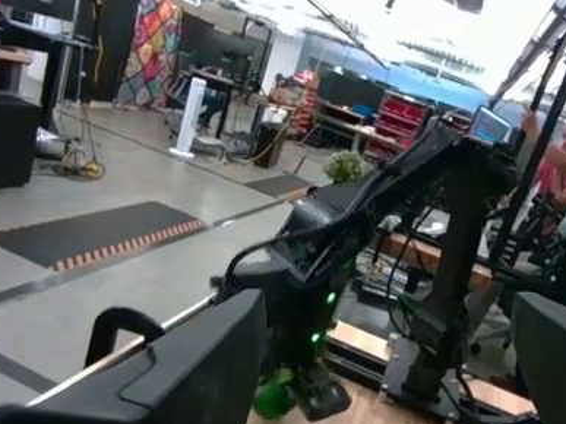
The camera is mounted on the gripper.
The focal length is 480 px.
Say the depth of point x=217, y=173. 5528 millimetres.
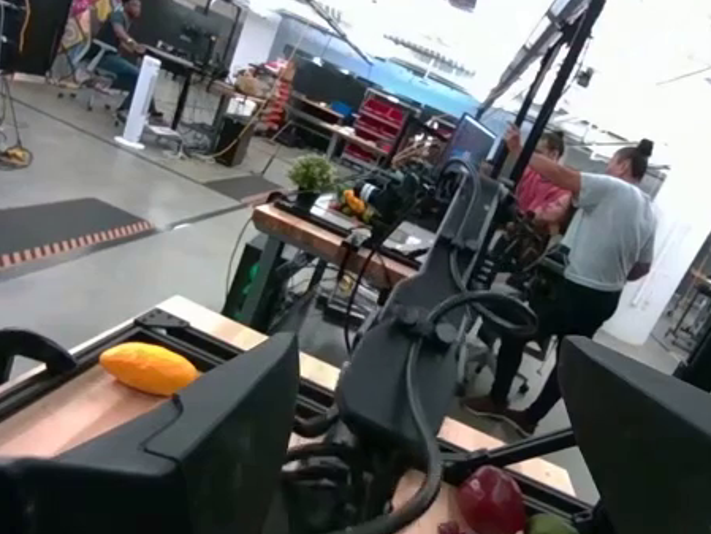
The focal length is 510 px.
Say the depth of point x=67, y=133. 4943 millimetres.
